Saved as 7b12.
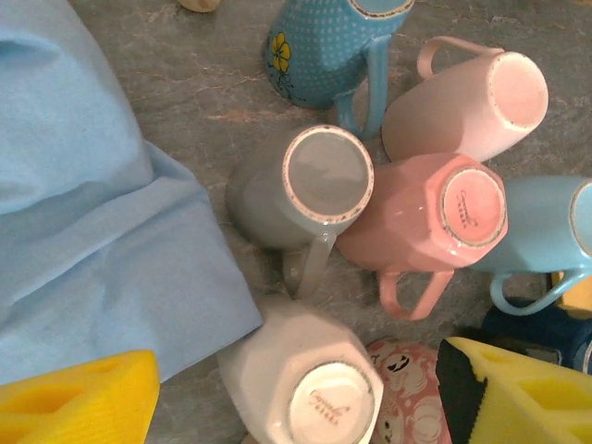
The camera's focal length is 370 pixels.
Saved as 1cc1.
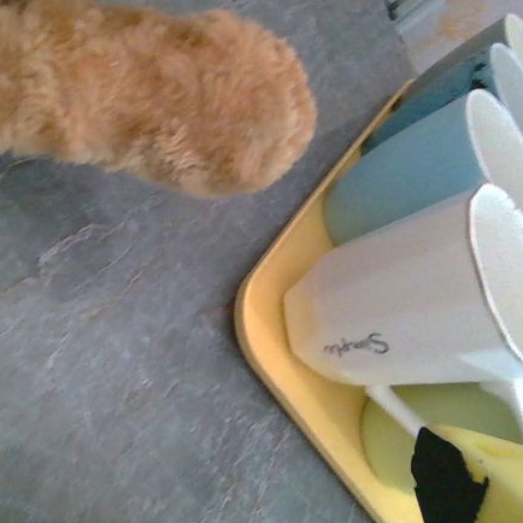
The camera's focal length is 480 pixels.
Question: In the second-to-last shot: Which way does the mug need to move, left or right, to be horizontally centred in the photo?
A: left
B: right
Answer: A

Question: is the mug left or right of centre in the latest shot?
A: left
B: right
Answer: B

